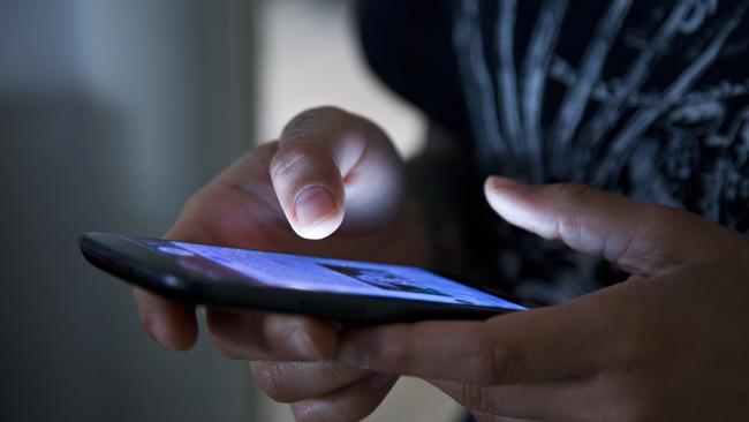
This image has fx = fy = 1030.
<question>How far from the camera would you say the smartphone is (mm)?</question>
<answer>267</answer>
